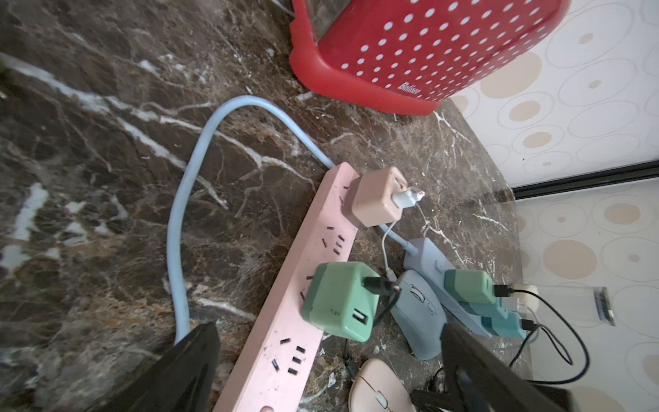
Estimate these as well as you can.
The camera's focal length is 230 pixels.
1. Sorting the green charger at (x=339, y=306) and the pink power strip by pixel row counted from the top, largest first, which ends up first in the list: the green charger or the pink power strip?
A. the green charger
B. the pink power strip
B
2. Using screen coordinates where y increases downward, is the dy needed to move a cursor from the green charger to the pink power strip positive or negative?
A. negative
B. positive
B
